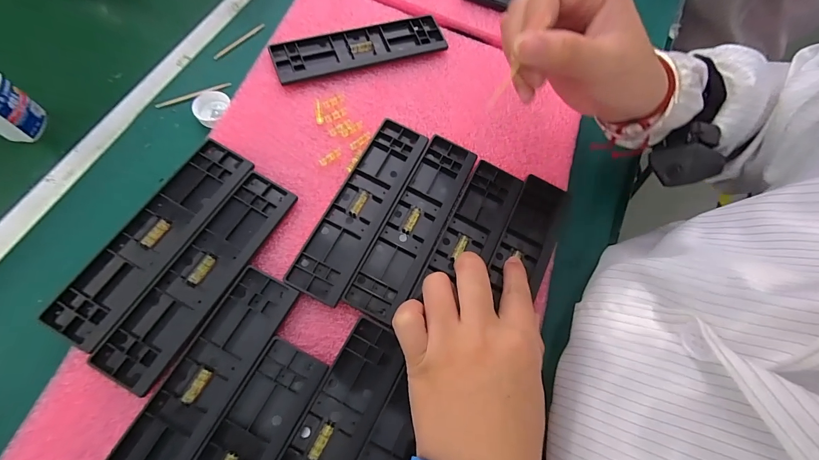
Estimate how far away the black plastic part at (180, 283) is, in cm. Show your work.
Edge pixels: (275, 184), (115, 381)
Real size ≈ 17.5 cm
Apparent size = √((275 - 115)² + (381 - 184)²) = 254 px
Focal length ≈ 370 px
Depth = focal length × real size / apparent size = 370 × 17.5 / 254 = 25.5 cm
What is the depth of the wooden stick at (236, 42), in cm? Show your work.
Edge pixels: (213, 59), (265, 24)
Real size ≈ 5.9 cm
Apparent size = √((265 - 213)² + (59 - 24)²) = 63 px
Depth = focal length × real size / apparent size = 370 × 5.9 / 63 = 34.7 cm
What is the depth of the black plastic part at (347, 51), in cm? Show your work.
Edge pixels: (274, 66), (440, 29)
Real size ≈ 15.6 cm
Apparent size = √((440 - 274)² + (66 - 29)²) = 170 px
Depth = focal length × real size / apparent size = 370 × 15.6 / 170 = 34.0 cm
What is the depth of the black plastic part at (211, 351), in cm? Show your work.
Edge pixels: (277, 282), (148, 459)
Real size ≈ 13.8 cm
Apparent size = √((277 - 148)² + (459 - 282)²) = 219 px
Depth = focal length × real size / apparent size = 370 × 13.8 / 219 = 23.3 cm
